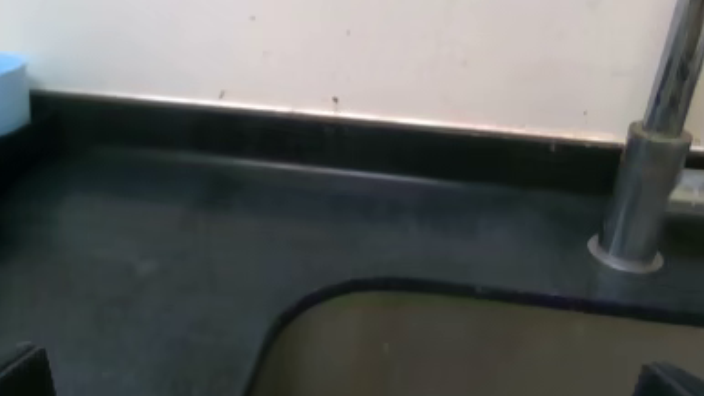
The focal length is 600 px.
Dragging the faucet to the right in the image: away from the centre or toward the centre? away from the centre
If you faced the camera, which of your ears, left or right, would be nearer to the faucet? left
